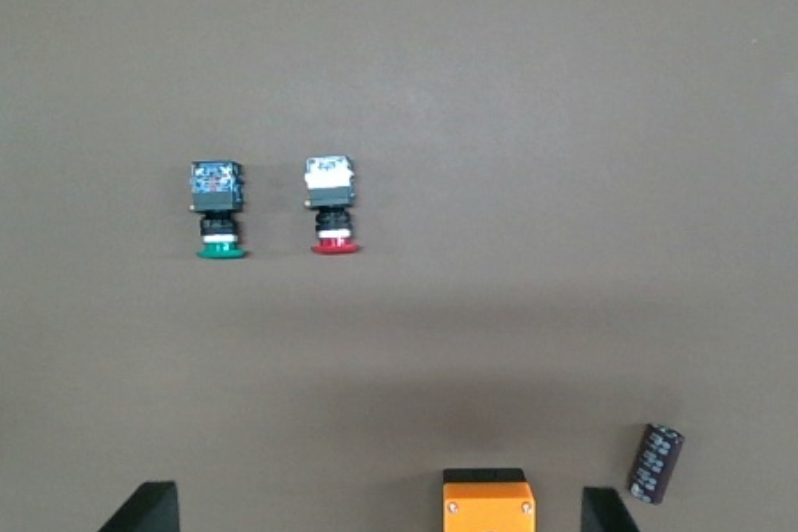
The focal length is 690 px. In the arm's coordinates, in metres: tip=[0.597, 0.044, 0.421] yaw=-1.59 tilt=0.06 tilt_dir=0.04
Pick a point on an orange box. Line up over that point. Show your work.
Orange box: pixel (488, 500)
Where the gripper would land: (416, 297)
Offset right in the image ≈ 0.056 m
Offset up in the image ≈ -0.158 m
Image right, in the arm's axes = (cos(yaw), sin(yaw)) = (cos(-1.59), sin(-1.59)) = (-0.019, -1.000)
Image up, in the arm's axes = (-sin(yaw), cos(yaw)) = (1.000, -0.019)
Move = offset right × image right + offset up × image up = 0.056 × (-0.019, -1.000) + (-0.158) × (1.000, -0.019) = (-0.159, -0.053) m
Goal = tip + move = (0.597, 0.044) + (-0.159, -0.053) = (0.438, -0.009) m
Length of the move = √((-0.159)² + (-0.053)²) = 0.168 m
Already lined up (within 0.02 m)? 0.168 ≥ 0.02, so no
